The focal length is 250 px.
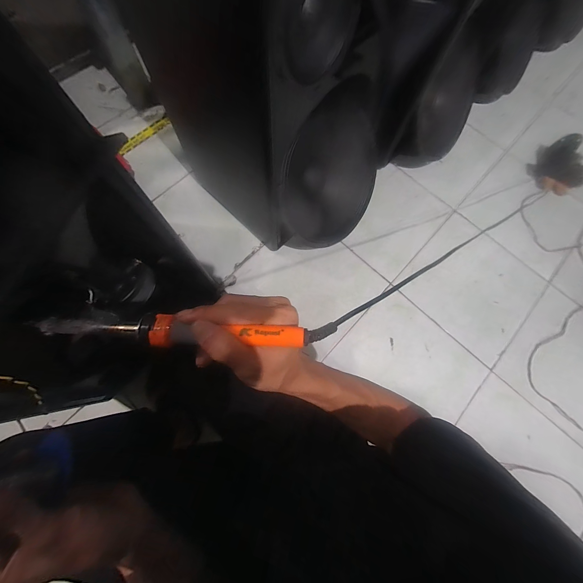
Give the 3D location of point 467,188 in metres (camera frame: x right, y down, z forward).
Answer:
(0.662, -0.387, 0.946)

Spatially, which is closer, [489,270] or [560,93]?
[489,270]

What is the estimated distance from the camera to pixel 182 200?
35.08 inches

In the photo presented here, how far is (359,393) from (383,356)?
52.0 cm

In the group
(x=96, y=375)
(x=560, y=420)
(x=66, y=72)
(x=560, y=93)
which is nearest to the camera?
(x=96, y=375)

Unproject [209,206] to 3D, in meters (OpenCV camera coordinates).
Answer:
(-0.289, -0.301, 0.893)

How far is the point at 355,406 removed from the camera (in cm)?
29.6

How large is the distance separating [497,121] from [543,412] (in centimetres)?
110.6

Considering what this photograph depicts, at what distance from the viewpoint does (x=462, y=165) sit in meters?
0.945

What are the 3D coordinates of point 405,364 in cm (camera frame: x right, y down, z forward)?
(34.8, 22.2, 76.7)

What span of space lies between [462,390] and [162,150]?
1290 mm

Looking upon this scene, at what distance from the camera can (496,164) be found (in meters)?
1.009

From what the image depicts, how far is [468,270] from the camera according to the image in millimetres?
841

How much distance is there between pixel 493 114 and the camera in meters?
1.045

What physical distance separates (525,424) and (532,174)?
903mm

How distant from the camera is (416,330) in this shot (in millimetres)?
802

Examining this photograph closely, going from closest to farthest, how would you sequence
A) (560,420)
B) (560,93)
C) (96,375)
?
(96,375) < (560,420) < (560,93)

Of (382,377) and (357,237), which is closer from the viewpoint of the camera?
(382,377)

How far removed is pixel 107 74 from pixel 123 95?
15.5 centimetres

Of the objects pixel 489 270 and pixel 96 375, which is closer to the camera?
pixel 96 375

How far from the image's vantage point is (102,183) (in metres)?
0.321

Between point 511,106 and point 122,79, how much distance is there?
155.0 centimetres

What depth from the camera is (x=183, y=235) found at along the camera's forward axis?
0.850 metres
